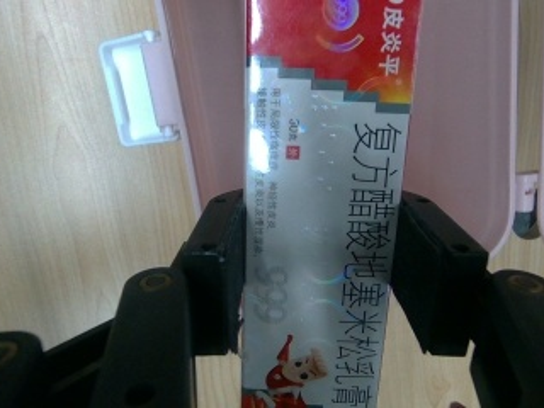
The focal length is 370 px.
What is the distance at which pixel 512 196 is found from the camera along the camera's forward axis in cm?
18.9

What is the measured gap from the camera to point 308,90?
75mm

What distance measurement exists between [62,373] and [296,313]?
4.9 centimetres

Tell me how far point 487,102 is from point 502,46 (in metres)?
0.028

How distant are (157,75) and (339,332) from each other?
11.6cm

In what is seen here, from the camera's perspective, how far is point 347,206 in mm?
81

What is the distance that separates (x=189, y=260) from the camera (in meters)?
0.068

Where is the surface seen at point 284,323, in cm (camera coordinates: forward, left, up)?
(8.9, -0.3, -2.9)

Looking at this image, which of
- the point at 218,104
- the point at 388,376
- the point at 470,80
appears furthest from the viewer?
the point at 388,376

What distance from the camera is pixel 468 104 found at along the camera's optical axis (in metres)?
0.206

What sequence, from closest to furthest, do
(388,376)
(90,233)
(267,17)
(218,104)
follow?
(267,17) < (218,104) < (90,233) < (388,376)

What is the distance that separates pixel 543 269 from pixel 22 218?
46.1 cm

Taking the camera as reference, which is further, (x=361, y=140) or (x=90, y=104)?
(x=90, y=104)

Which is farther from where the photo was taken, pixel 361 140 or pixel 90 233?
pixel 90 233

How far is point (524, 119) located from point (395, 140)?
0.318 meters

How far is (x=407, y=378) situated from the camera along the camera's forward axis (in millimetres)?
359

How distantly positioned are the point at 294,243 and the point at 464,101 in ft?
0.580

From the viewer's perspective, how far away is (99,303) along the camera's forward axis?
29.1cm

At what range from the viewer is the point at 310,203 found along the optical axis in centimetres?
8.1

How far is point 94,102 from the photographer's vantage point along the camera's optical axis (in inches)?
10.21

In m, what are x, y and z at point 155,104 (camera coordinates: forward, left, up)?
(0.147, 0.046, 0.040)

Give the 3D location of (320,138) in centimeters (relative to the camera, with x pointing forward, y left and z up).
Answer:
(7.7, -1.0, 1.4)

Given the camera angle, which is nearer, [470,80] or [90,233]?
[470,80]
